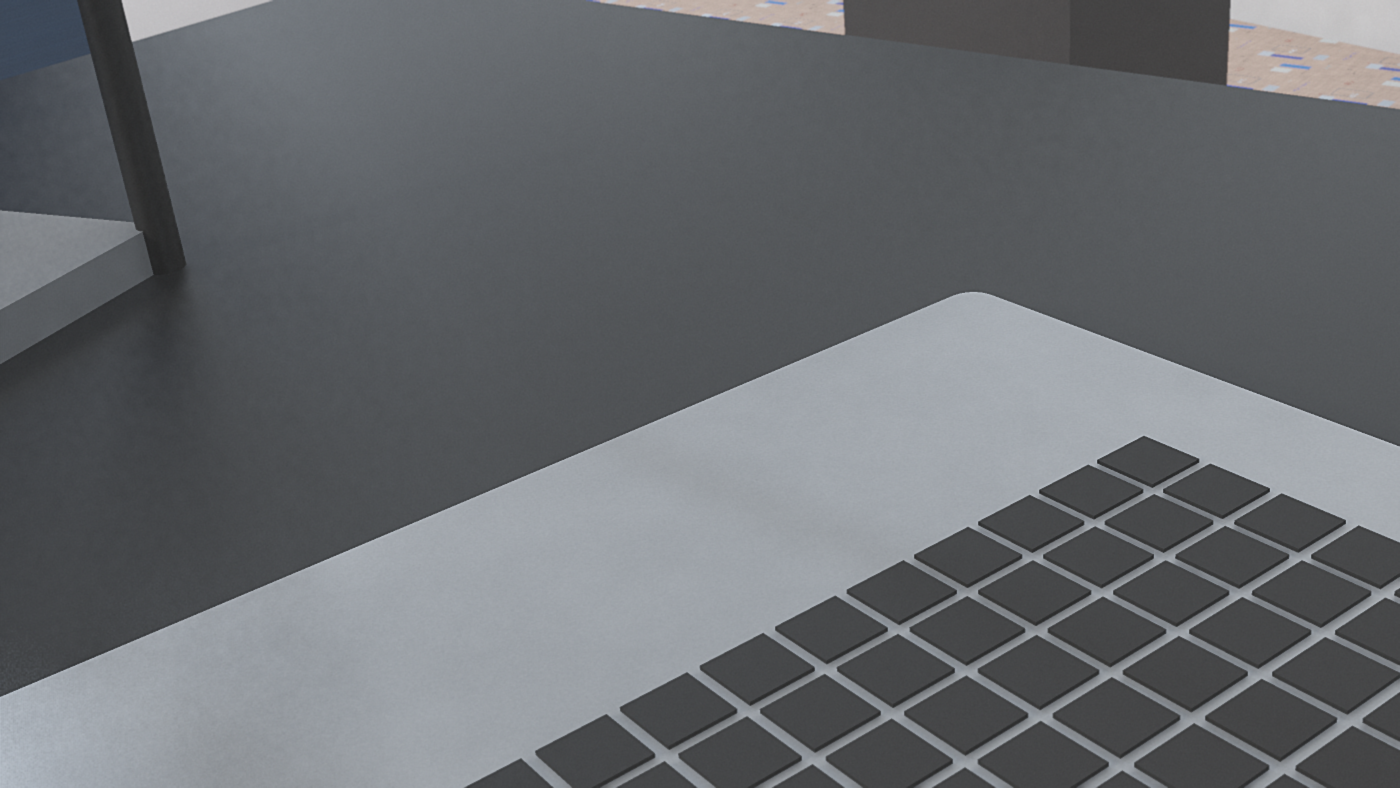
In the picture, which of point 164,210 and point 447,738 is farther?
point 164,210

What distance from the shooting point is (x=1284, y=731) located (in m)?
0.301

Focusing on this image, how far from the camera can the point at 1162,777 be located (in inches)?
11.55

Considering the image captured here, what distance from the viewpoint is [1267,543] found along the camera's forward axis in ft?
1.169

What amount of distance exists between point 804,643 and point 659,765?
0.145ft

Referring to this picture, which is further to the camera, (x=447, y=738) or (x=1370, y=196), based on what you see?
(x=1370, y=196)

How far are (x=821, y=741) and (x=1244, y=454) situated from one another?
13.8cm

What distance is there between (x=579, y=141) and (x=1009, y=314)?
0.856ft

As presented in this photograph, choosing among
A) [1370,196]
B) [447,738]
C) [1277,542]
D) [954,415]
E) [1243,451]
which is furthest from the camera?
[1370,196]

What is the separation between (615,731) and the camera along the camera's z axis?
319mm

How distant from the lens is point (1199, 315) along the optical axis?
48.5 cm

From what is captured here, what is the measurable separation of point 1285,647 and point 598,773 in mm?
131

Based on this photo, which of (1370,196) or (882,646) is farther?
(1370,196)

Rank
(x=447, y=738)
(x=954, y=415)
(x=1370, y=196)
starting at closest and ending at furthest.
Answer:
(x=447, y=738), (x=954, y=415), (x=1370, y=196)

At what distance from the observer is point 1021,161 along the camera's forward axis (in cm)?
61.1

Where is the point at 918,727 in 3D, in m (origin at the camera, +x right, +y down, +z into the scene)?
(0.040, 0.061, 0.313)

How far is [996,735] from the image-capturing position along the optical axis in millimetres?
308

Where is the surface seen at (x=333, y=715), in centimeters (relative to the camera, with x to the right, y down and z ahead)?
(-7.1, 6.3, 33.3)

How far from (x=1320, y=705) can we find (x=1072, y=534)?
7.1 cm

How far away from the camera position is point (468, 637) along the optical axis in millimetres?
353

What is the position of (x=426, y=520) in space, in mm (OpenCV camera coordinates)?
(-64, 29, 397)

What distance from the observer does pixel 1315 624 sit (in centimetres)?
32.9

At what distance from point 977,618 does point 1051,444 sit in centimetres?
7.5
